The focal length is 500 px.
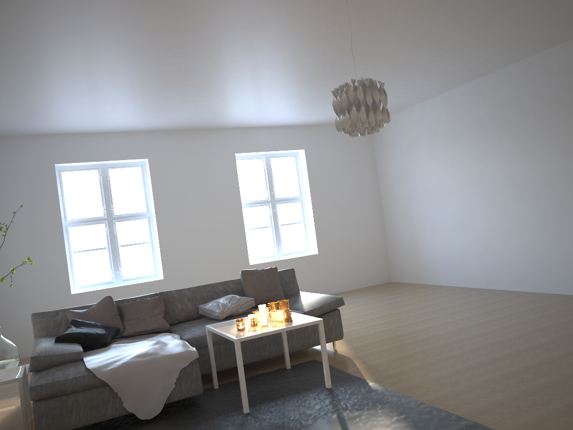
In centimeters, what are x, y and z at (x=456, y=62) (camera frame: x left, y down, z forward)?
(-193, -181, 563)

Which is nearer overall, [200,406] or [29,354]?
[200,406]

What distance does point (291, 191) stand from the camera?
8.22 meters

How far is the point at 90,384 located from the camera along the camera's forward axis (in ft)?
10.6

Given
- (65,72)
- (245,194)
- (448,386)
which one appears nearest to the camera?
(448,386)

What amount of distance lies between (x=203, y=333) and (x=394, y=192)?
511 centimetres

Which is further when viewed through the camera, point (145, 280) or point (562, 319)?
point (145, 280)

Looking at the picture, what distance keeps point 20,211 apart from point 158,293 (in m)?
2.79

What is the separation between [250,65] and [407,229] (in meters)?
4.38

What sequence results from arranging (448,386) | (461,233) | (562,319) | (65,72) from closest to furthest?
(448,386) → (65,72) → (562,319) → (461,233)

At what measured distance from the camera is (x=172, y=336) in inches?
157

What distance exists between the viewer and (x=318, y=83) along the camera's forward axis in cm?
571

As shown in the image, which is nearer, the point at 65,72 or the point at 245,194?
the point at 65,72

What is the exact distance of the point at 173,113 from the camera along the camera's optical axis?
20.5 ft

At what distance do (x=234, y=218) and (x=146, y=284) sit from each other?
159cm

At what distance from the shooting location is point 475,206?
6.77m

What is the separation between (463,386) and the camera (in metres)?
3.29

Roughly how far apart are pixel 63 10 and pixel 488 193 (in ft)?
17.7

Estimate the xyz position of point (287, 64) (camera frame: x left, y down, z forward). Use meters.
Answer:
(-0.01, -1.57, 4.91)

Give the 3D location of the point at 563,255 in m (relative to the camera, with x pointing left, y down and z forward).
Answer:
(-3.18, 0.37, 5.70)

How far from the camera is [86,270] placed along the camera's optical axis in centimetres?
680

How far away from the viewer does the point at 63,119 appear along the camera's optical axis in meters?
5.83

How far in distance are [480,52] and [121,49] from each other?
3.72m
